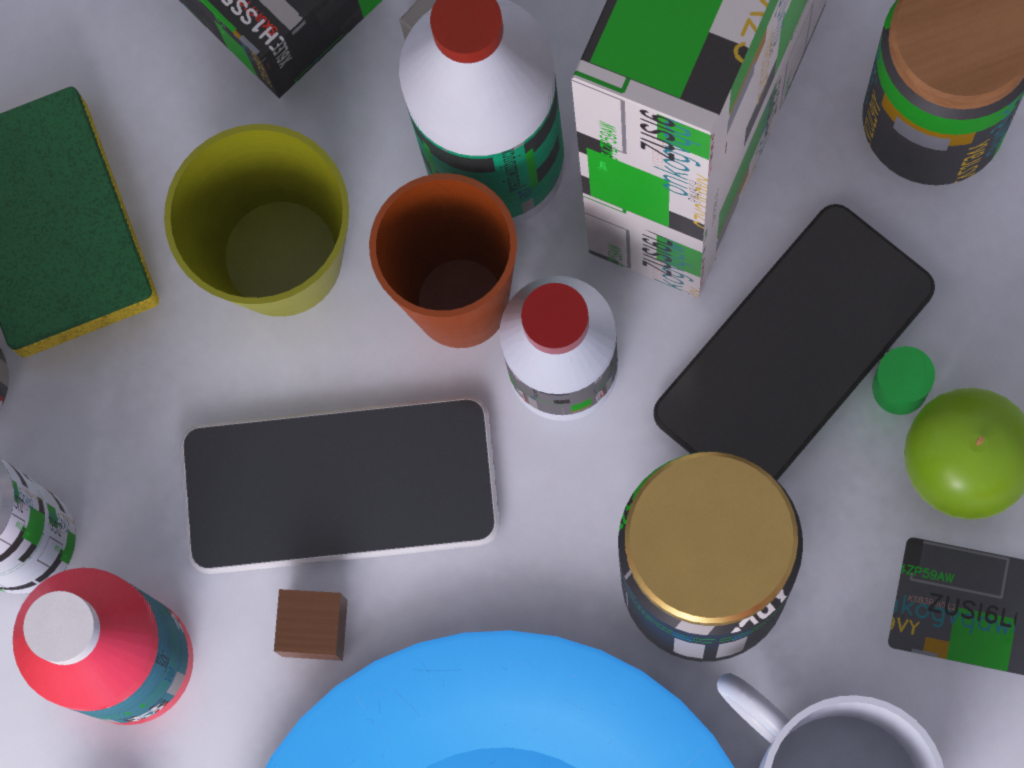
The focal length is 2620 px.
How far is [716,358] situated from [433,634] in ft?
0.623

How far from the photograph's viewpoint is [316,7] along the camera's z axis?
4.108 ft

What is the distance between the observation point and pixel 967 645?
1.236m

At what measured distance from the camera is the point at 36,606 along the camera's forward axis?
1.109 metres

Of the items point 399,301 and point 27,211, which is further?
point 27,211

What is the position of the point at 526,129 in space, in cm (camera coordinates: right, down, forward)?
(0.6, -11.2, 115.3)

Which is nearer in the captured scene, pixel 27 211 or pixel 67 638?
pixel 67 638

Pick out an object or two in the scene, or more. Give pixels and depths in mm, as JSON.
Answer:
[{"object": "bottle", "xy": [560, 347], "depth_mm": 1160}, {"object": "cylinder", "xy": [903, 380], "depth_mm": 1230}]

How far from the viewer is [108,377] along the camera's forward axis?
4.214 ft

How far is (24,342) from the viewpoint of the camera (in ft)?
4.149

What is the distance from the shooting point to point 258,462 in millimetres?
1264

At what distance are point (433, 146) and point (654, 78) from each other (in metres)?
0.188

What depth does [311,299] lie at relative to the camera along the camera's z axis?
4.111 ft

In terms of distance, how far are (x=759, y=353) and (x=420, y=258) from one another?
0.169 m

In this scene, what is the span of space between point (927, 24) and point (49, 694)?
1.594 feet

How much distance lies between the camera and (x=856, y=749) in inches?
48.27

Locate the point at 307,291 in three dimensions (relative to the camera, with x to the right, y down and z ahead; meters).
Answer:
(-0.095, -0.043, 1.215)

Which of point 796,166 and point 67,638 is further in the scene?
point 796,166
